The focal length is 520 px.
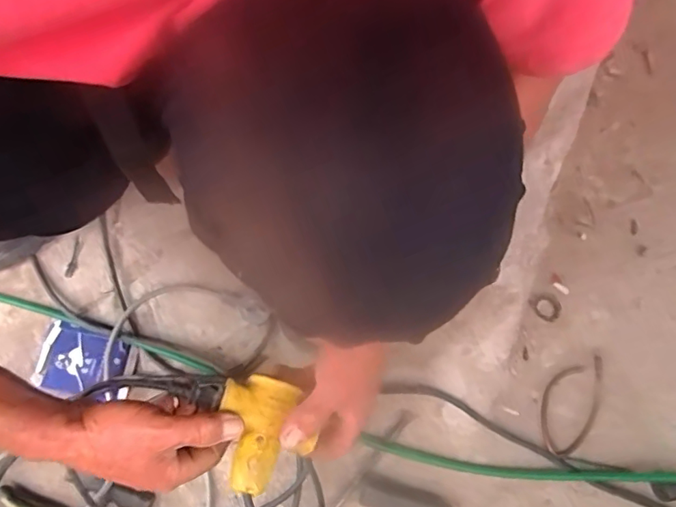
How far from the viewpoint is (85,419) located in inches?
13.34

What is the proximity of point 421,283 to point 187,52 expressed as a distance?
175 millimetres

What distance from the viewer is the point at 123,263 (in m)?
0.61

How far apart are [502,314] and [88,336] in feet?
1.57

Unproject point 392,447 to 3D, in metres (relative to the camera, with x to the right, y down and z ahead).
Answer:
(0.059, 0.214, 0.544)

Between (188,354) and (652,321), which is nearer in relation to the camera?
(188,354)

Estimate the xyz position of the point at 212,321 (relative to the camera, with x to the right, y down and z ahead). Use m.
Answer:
(-0.148, 0.083, 0.594)

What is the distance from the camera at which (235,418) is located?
37.2 centimetres

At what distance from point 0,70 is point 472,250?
26.2 centimetres

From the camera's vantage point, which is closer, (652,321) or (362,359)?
(362,359)

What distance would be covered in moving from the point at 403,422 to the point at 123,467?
1.034 feet

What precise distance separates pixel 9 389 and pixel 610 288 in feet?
2.13

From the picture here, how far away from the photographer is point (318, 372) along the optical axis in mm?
402

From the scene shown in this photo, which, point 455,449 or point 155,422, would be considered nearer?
point 155,422

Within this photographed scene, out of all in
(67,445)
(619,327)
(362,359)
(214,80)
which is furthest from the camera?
(619,327)

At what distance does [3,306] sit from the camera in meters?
0.62

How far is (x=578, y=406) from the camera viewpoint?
0.59 m

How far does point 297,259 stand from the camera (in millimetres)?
277

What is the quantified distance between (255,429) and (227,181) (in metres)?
0.20

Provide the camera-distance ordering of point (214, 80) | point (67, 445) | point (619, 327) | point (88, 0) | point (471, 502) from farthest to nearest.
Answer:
point (619, 327) → point (471, 502) → point (67, 445) → point (214, 80) → point (88, 0)

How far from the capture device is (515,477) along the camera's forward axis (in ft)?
1.79

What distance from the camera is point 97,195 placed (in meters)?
0.62

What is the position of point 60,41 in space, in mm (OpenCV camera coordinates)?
(-136, -101, 262)
